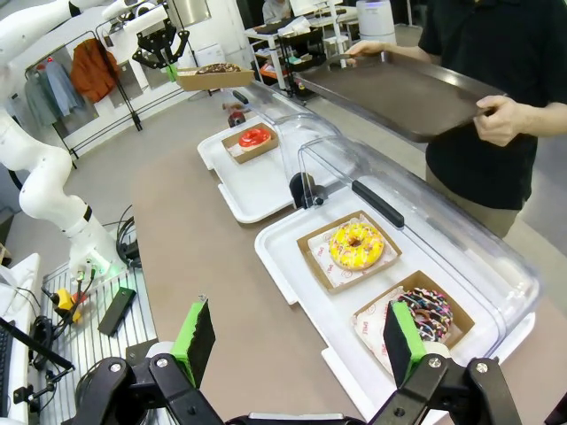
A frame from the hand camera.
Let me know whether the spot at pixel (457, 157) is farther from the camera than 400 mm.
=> yes
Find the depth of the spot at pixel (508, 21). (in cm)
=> The camera is 37.9 cm from the spot at pixel (508, 21).
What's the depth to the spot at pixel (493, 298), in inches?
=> It's 11.0 in away.
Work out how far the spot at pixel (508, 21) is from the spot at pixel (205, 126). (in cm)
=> I get 295.2 cm.
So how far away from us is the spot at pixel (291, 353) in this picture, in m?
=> About 0.472 m from the camera.
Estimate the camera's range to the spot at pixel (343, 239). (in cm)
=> It's about 56.1 cm away.
